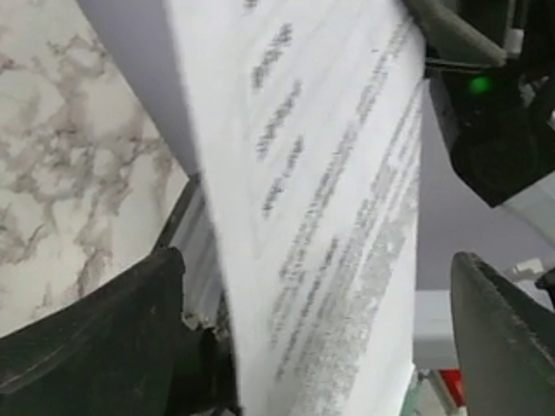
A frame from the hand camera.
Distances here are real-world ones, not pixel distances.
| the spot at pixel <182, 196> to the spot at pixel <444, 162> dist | 294mm |
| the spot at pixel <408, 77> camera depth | 190mm |
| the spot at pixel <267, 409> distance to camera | 128mm |
